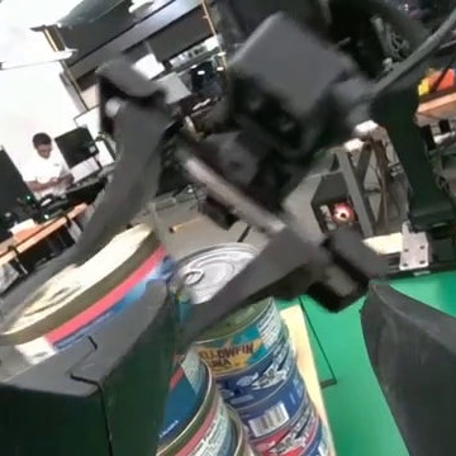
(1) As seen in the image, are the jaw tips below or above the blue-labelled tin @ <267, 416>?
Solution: above
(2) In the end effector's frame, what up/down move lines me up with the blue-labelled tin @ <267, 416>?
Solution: down 175 millimeters
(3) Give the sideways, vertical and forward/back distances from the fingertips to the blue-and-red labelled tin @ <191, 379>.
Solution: left 30 millimeters, down 86 millimeters, forward 74 millimeters
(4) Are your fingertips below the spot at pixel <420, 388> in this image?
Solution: no
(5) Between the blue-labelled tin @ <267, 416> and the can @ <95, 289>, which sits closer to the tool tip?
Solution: the can
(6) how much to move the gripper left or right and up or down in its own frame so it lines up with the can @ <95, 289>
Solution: left 69 millimeters, down 29 millimeters
